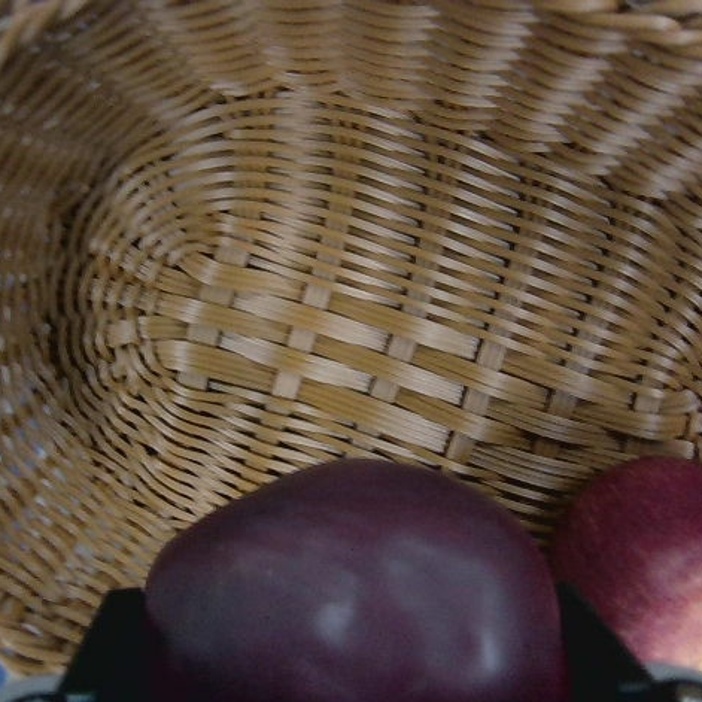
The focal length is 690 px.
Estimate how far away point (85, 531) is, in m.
0.24
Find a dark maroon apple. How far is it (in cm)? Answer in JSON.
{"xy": [362, 587], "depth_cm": 12.8}
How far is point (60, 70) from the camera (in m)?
0.19
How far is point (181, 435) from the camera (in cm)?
25.1
